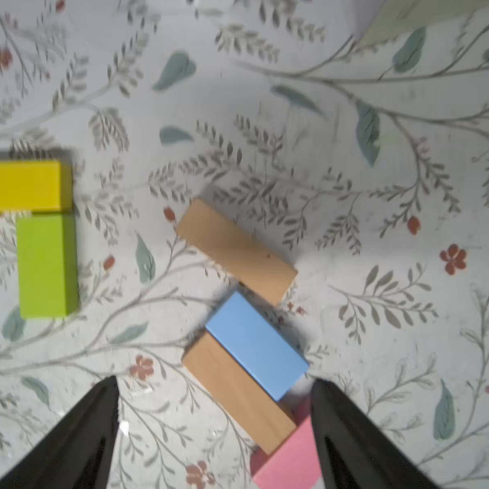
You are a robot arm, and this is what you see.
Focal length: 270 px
Operator: Viewed from the camera, which direction does the pink block seen at 290,469 move if it trades places with the green block seen at 46,231: right or left?
a. right
b. left
Robot: b
Operator: In a horizontally mirrored copy of this shot, the pink block seen at 290,469 sits on which side of the green block seen at 46,231, left or right?
a. right
b. left
Robot: b
